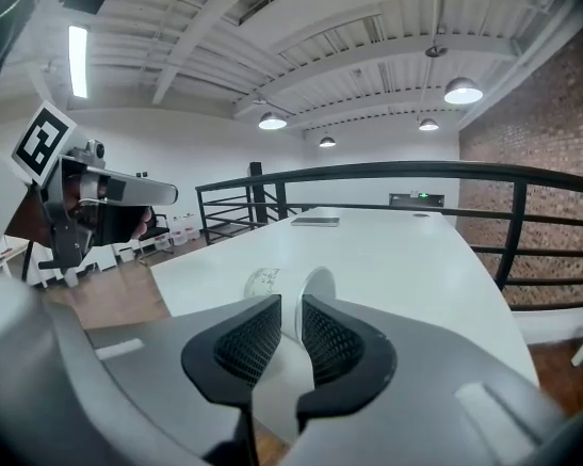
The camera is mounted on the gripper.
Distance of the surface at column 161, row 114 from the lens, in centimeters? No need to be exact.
213 cm.

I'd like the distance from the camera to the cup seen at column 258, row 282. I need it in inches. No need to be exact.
6 in.

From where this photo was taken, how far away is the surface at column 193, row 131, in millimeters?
2750 mm.

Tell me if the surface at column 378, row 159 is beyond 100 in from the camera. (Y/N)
Y.

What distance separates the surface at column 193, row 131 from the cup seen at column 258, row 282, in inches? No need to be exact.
158 in.

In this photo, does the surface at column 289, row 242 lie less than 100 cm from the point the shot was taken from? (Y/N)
Y.

